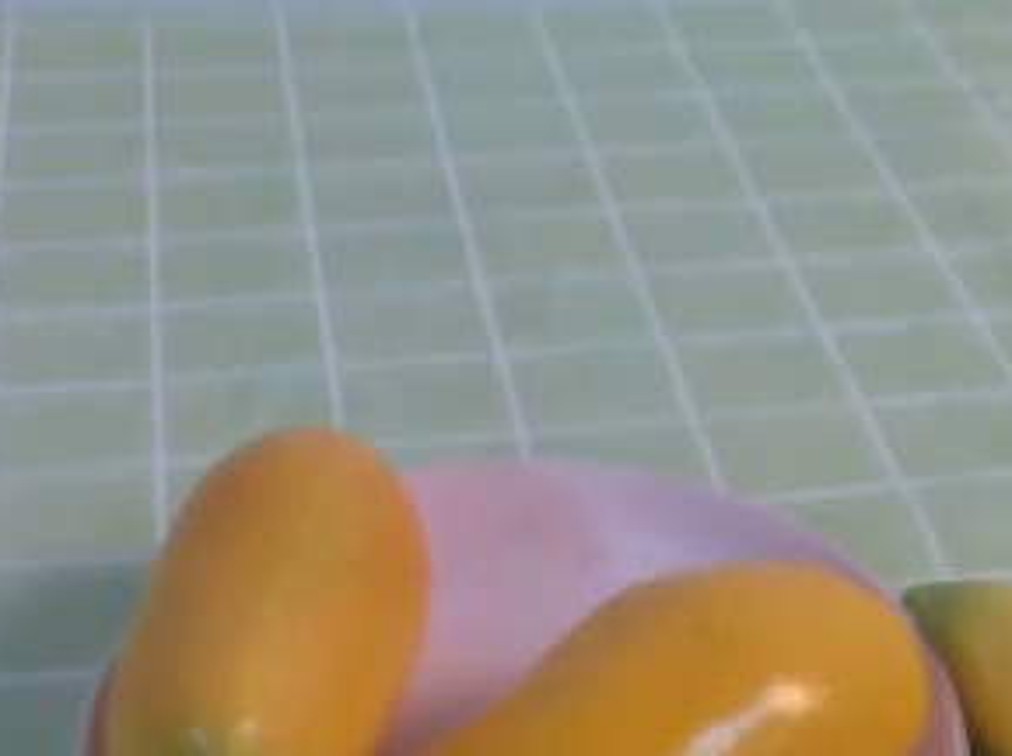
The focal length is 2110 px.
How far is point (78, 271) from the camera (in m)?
0.640
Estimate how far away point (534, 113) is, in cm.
73.4
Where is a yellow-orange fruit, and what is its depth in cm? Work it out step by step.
Position in the image: (271, 652)
Edges: (145, 592), (396, 702)
Span in pixels = sqrt((396 - 145)^2 + (702 - 592)^2) = 274 px
True span: about 5.6 cm
Distance from the camera = focal length * true span / span in pixels = 2110 * 5.6 / 274 = 43.1 cm
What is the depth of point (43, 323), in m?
0.615
